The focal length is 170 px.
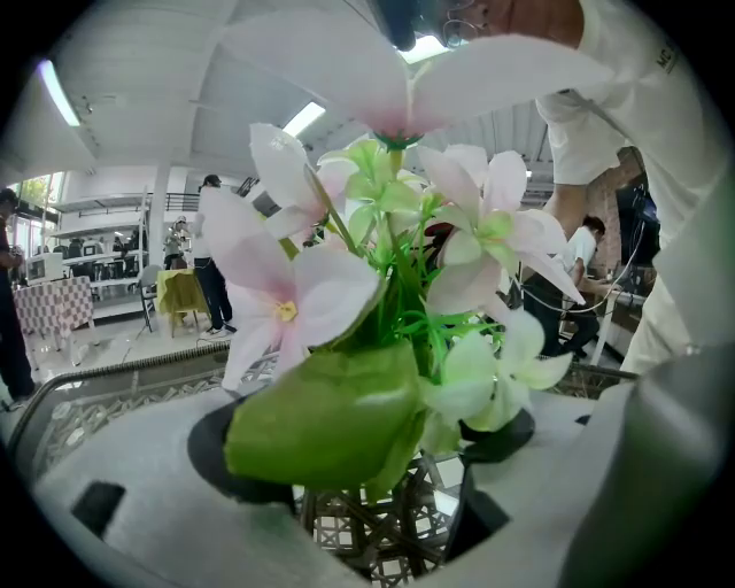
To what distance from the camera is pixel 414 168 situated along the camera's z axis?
3187mm

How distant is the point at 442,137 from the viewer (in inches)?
82.31

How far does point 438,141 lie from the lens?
2229 mm

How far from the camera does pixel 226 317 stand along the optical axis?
5.262 feet

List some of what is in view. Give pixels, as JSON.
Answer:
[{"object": "green leaf", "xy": [323, 419]}]
